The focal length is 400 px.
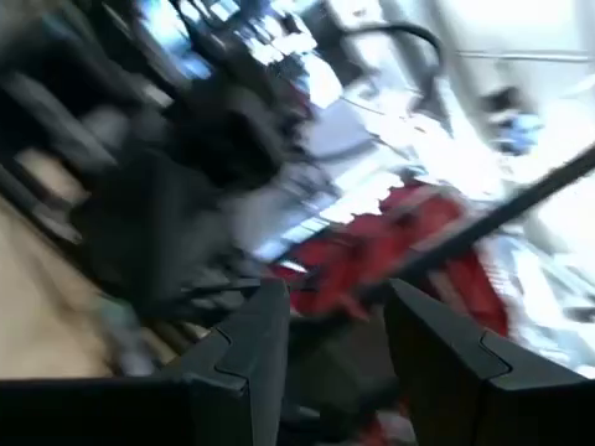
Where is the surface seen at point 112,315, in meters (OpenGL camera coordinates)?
(-0.286, -0.143, -0.619)

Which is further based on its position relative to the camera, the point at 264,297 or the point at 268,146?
the point at 268,146

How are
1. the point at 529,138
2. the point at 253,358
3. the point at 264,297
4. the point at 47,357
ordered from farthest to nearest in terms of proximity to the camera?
the point at 529,138 → the point at 47,357 → the point at 264,297 → the point at 253,358

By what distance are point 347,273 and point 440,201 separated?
742 mm

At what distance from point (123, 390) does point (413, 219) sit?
2464 millimetres

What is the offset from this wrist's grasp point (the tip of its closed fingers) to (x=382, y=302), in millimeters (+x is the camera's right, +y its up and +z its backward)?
(141, -124, -609)

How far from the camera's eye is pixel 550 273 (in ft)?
12.32

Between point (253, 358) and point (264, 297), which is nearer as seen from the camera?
point (253, 358)

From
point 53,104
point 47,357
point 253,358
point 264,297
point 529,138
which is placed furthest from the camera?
point 529,138

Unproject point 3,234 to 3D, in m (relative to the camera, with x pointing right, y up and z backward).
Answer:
(-0.401, -0.016, -0.547)

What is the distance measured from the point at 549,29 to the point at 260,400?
3723 mm

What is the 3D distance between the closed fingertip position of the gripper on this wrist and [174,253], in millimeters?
94

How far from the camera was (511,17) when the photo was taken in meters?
3.20

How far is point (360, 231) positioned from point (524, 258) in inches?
86.39

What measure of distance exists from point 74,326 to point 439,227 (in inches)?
76.56

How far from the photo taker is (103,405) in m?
0.04

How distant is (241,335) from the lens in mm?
70

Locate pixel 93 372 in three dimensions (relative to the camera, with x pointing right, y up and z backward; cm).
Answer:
(-27.8, -20.4, -54.5)

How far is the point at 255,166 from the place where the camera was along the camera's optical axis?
0.793ft

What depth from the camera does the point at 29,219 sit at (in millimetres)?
602

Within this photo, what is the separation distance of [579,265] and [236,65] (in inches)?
172.70

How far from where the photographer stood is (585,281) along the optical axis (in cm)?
367.3

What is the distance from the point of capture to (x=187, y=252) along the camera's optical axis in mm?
192

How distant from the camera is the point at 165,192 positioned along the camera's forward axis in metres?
0.19

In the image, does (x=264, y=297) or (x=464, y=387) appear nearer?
(x=464, y=387)

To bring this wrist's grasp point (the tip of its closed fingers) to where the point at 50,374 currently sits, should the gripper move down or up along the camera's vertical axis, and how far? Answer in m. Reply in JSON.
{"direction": "down", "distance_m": 0.164}

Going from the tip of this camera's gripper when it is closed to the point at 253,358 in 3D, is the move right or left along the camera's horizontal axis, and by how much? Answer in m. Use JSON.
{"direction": "left", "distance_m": 0.019}
